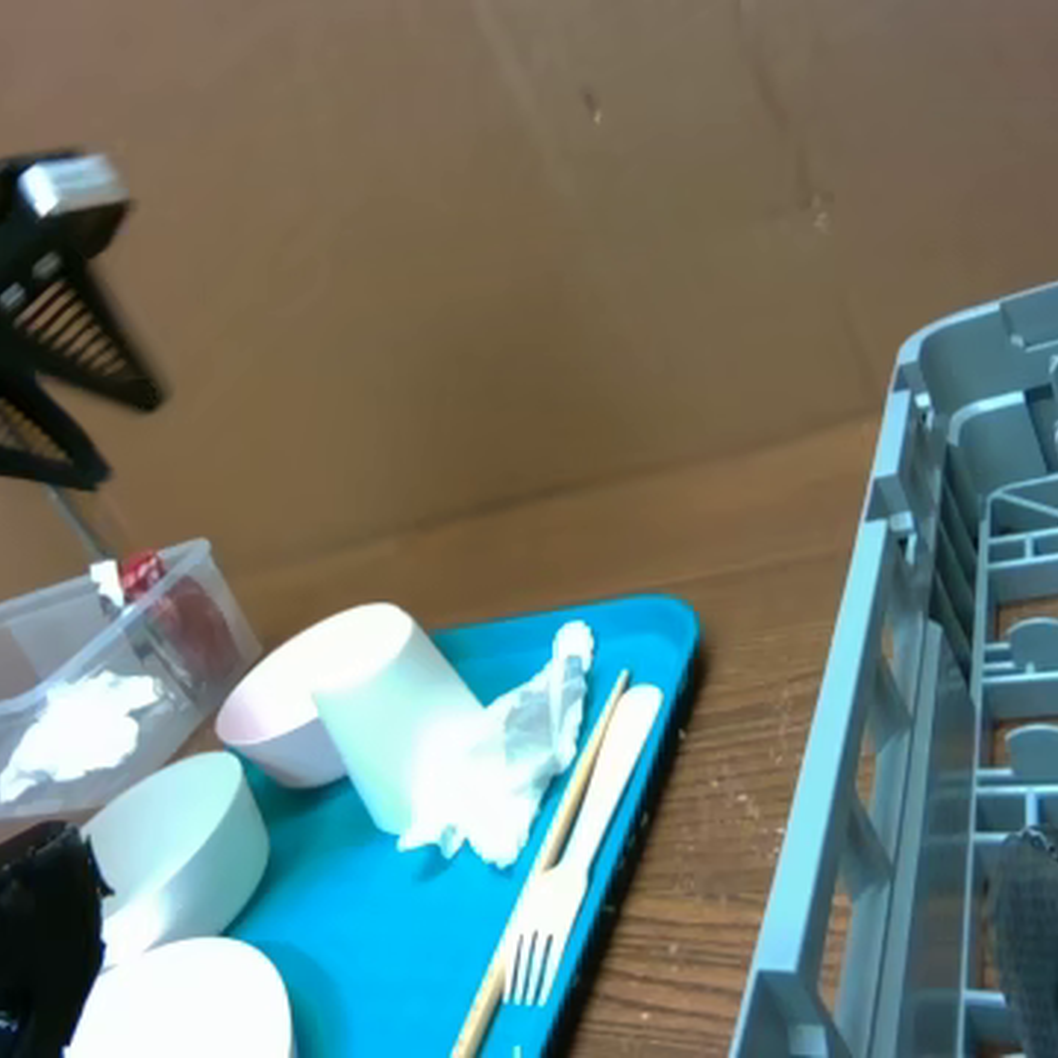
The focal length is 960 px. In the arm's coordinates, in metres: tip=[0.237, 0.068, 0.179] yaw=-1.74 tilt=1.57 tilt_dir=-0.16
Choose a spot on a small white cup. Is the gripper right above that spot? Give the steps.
Small white cup: pixel (392, 692)
Where the gripper would land: below the picture
Offset right in the picture ≈ -0.135 m
Offset up in the picture ≈ 0.280 m
Picture right, in the arm's axes = (cos(yaw), sin(yaw)) = (cos(-1.74), sin(-1.74)) = (-0.168, -0.986)
Picture up, in the arm's axes = (-sin(yaw), cos(yaw)) = (0.986, -0.168)
Move = offset right × picture right + offset up × picture up = -0.135 × (-0.168, -0.986) + 0.280 × (0.986, -0.168) = (0.299, 0.086) m
New position = tip + move = (0.237, 0.068) + (0.299, 0.086) = (0.536, 0.154) m
Distance to move = √(0.299² + 0.086²) = 0.311 m
Lined up (within 0.02 m)? 0.311 ≥ 0.02, so no
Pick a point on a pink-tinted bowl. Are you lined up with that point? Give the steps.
Pink-tinted bowl: pixel (268, 724)
Where the gripper would land: below the picture
Offset right in the picture ≈ -0.233 m
Offset up in the picture ≈ 0.340 m
Picture right, in the arm's axes = (cos(yaw), sin(yaw)) = (cos(-1.74), sin(-1.74)) = (-0.168, -0.986)
Picture up, in the arm's axes = (-sin(yaw), cos(yaw)) = (0.986, -0.168)
Move = offset right × picture right + offset up × picture up = -0.233 × (-0.168, -0.986) + 0.340 × (0.986, -0.168) = (0.374, 0.173) m
New position = tip + move = (0.237, 0.068) + (0.374, 0.173) = (0.611, 0.241) m
Distance to move = √(0.374² + 0.173²) = 0.412 m
Lined up (within 0.02 m)? 0.412 ≥ 0.02, so no
